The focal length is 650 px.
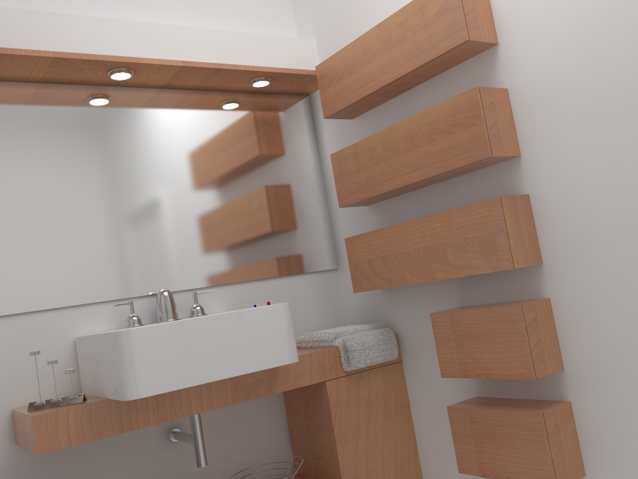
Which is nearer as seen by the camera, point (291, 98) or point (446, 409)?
point (446, 409)

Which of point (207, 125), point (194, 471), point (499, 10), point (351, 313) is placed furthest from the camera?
point (351, 313)

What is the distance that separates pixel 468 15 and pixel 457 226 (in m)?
0.73

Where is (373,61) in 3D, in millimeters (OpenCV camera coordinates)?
(218, -720, 2609)

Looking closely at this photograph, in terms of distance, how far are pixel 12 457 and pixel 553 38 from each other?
2.33 metres

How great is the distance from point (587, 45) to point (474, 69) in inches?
17.8

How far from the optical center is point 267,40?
3.01 metres

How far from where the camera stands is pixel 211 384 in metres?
2.35

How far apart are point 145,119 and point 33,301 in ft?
2.90

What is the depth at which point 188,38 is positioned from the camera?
278 cm

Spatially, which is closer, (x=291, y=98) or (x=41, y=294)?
(x=41, y=294)

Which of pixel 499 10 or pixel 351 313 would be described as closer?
pixel 499 10

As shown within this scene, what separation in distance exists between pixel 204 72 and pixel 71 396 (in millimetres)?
1385

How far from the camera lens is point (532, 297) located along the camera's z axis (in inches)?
90.1

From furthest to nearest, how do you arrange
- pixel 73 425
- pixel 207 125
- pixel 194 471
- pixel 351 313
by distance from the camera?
1. pixel 351 313
2. pixel 207 125
3. pixel 194 471
4. pixel 73 425

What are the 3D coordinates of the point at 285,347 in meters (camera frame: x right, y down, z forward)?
(-0.12, 0.39, 2.33)

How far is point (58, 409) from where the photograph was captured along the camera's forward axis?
206 centimetres

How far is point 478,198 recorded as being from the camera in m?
2.44

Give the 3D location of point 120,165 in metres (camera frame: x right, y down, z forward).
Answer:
(-0.82, -0.30, 2.65)

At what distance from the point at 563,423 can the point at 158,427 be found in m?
1.51

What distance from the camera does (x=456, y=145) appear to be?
2293 millimetres

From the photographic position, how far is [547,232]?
2.22 metres

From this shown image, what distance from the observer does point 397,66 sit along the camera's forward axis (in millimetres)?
2496
